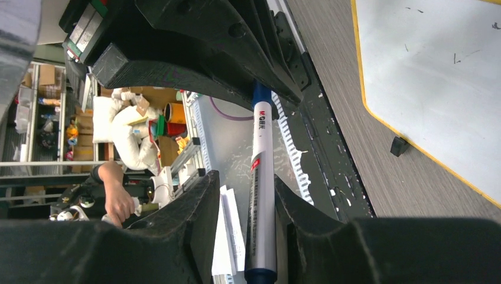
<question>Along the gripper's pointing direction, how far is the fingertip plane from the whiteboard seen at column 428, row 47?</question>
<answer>about 11.3 cm</answer>
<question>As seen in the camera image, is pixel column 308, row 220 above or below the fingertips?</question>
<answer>below</answer>
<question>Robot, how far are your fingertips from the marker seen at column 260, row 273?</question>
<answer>about 7.1 cm</answer>
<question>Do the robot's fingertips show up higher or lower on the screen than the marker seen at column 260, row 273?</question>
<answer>higher</answer>
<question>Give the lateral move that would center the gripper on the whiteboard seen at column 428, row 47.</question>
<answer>right 15.3 cm</answer>
